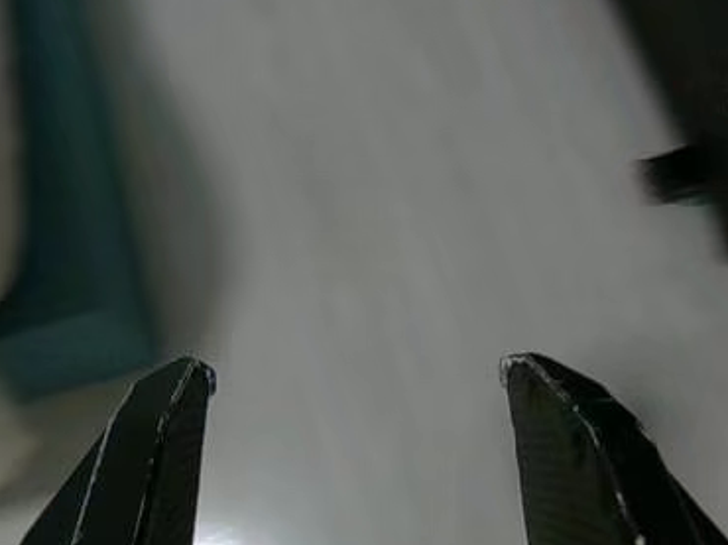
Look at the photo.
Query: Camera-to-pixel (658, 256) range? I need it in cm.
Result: 82.7 centimeters
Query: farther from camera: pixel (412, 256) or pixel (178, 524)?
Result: pixel (412, 256)
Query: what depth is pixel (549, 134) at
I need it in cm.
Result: 86.1 centimeters
